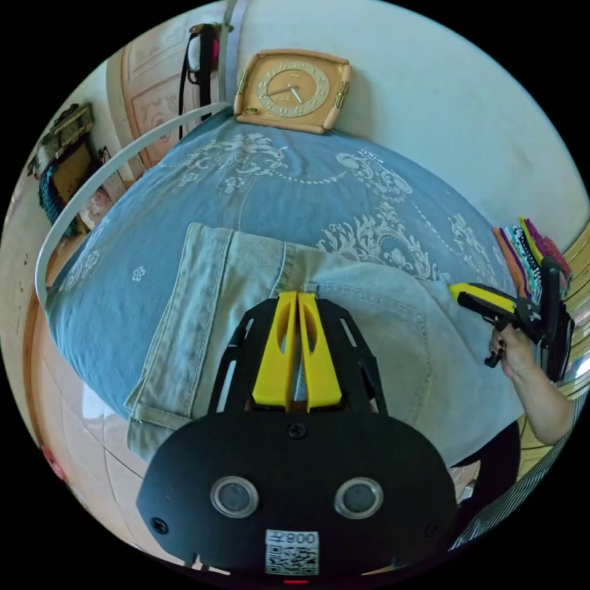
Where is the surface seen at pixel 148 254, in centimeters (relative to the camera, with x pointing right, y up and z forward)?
(-33.4, 10.4, 29.2)

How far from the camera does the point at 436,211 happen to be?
56.6 centimetres

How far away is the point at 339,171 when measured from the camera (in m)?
0.51

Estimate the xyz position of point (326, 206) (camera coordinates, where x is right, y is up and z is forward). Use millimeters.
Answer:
(77, 252, 419)

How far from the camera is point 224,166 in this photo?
433mm

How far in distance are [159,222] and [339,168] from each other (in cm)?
60.9

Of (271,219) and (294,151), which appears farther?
(294,151)

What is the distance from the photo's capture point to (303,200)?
16.29 inches

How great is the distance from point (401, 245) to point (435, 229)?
276mm

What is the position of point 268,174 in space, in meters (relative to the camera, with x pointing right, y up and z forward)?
(-0.088, 0.387, 0.440)

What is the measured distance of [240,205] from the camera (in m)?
0.38

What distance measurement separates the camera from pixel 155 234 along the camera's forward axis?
1.024 ft

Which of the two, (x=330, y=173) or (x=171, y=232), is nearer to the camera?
(x=171, y=232)

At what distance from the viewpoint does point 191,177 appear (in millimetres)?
398

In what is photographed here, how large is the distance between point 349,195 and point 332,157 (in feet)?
0.87

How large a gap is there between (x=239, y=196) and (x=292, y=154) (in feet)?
1.08

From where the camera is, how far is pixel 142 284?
0.27 meters

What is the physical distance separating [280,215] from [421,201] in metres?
0.65

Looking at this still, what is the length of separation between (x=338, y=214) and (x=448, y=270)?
0.41 m

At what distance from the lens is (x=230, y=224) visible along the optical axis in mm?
349

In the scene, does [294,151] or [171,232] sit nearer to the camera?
[171,232]
